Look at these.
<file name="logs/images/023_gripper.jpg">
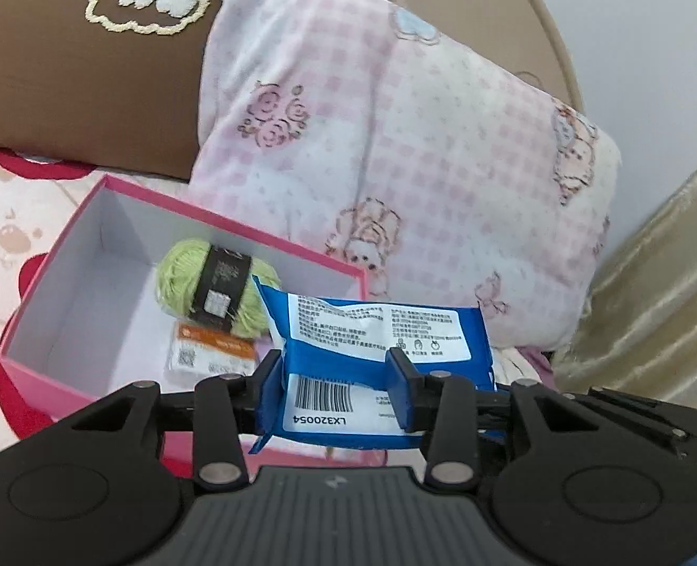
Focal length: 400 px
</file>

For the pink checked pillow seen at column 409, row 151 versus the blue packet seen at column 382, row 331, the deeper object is the pink checked pillow.
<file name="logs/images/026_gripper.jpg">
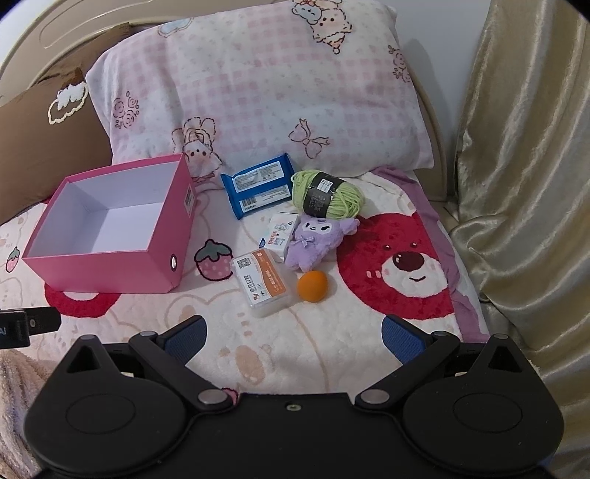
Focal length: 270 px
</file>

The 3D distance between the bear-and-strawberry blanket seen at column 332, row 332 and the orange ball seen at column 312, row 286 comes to 0.07 metres.
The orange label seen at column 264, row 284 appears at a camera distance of 0.36 metres.
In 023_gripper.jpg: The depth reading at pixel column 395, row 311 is 0.19 metres.
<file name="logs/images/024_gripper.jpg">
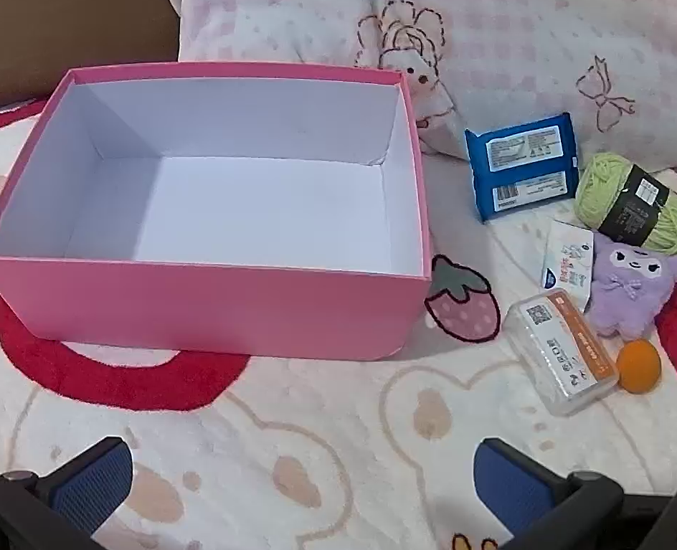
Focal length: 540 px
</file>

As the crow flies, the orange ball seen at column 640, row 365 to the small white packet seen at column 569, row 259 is 0.11 metres.
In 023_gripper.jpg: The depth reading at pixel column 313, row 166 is 0.41 metres.
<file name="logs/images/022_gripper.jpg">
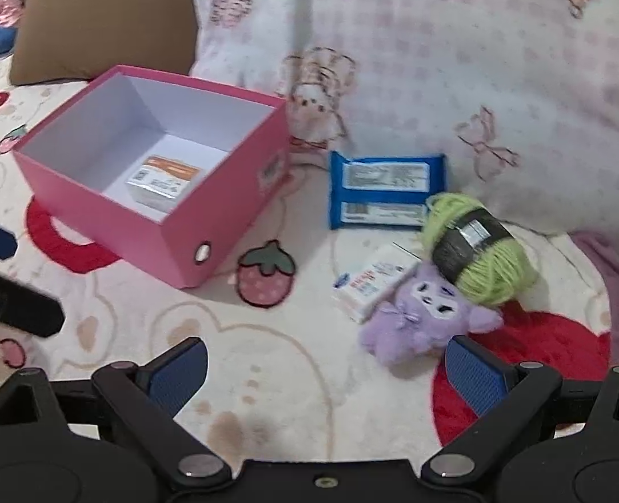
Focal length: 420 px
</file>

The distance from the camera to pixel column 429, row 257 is 0.41 metres.
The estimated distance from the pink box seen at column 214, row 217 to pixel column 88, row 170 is 0.28 metres.
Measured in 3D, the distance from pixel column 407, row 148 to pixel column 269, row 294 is 0.22 metres.
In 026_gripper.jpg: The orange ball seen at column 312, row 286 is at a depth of 0.36 metres.
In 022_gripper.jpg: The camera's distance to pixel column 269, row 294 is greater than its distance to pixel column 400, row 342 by 0.08 metres.
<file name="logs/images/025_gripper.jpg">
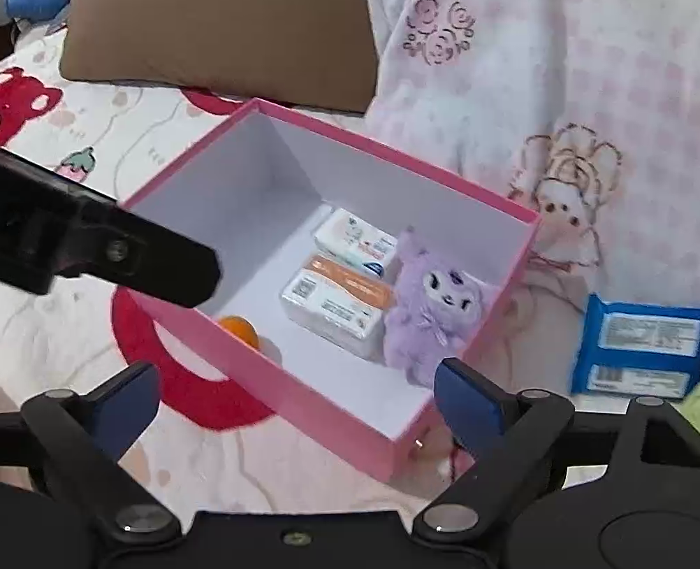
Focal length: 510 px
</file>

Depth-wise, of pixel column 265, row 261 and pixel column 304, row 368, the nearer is pixel column 304, row 368.
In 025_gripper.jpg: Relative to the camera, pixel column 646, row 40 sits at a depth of 0.33 metres.
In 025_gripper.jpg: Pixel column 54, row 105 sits 0.68 metres from the camera.
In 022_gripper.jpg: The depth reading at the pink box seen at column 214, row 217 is 0.40 metres.
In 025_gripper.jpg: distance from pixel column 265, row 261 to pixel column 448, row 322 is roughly 0.19 metres
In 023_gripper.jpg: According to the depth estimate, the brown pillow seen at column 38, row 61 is 0.30 metres from the camera.
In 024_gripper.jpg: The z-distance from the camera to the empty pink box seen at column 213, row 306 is 0.33 metres.
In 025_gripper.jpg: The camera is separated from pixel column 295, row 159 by 0.50 metres.
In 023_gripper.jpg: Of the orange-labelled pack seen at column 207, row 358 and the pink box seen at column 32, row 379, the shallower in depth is the pink box.
